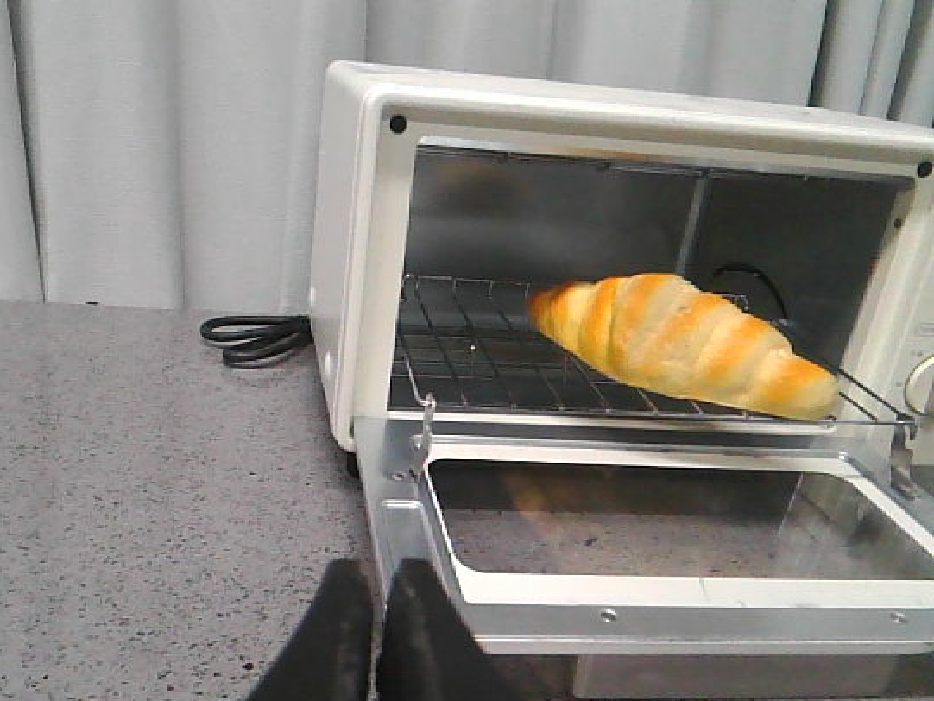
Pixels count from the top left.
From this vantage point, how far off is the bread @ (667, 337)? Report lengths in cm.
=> 40.4 cm
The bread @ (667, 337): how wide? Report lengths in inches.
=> 2.1 in
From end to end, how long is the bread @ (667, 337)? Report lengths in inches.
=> 5.9 in
